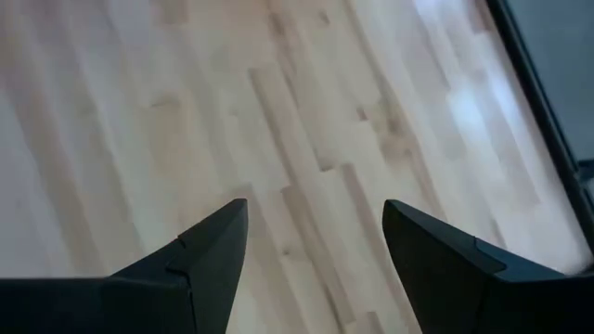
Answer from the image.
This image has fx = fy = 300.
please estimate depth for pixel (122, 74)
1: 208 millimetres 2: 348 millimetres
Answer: 2
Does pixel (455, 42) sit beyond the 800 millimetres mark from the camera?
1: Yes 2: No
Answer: 2
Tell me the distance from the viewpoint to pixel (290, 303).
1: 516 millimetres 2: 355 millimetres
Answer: 2
